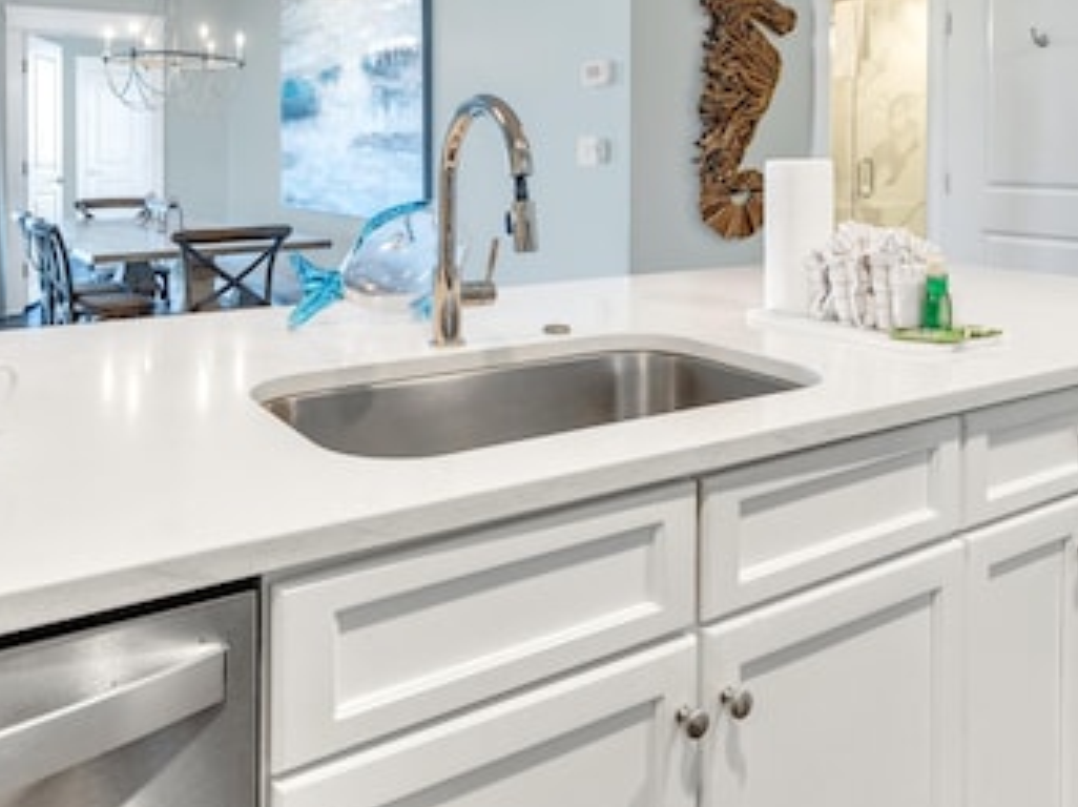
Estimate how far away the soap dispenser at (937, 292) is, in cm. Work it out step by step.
Opposite edges: (937, 261), (936, 330)
Real size ≈ 10.4 cm
Apparent size = √((937 − 936)² + (330 − 261)²) = 69 px
Focal length ≈ 1050 px
Depth = focal length × real size / apparent size = 1050 × 10.4 / 69 = 158.3 cm
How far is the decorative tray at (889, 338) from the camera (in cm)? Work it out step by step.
Opposite edges: (746, 323), (998, 342)
Real size ≈ 37.4 cm
Apparent size = √((998 − 746)² + (342 − 323)²) = 253 px
Depth = focal length × real size / apparent size = 1050 × 37.4 / 253 = 155.2 cm
